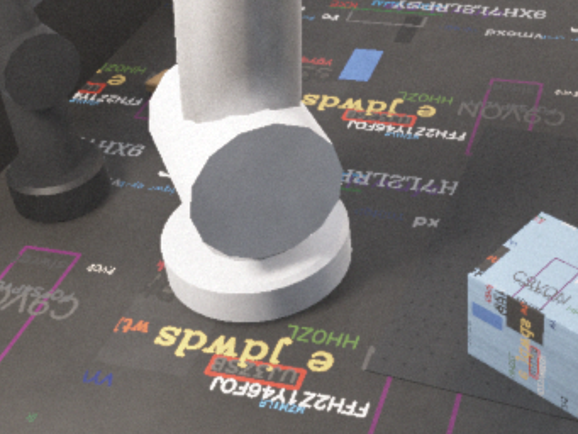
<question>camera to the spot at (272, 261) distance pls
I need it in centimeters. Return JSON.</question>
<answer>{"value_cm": 70.3}</answer>
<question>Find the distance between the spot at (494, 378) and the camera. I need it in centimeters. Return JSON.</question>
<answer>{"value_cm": 64.1}</answer>
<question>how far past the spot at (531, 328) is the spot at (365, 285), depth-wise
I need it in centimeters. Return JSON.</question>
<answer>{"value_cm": 12.8}</answer>
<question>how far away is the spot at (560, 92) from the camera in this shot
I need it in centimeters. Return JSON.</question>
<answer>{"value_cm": 89.7}</answer>
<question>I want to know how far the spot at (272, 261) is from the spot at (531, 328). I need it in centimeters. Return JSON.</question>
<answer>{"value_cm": 19.3}</answer>
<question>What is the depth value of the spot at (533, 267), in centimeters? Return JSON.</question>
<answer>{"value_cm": 61.5}</answer>
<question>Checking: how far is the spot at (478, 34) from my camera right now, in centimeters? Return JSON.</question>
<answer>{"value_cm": 99.6}</answer>
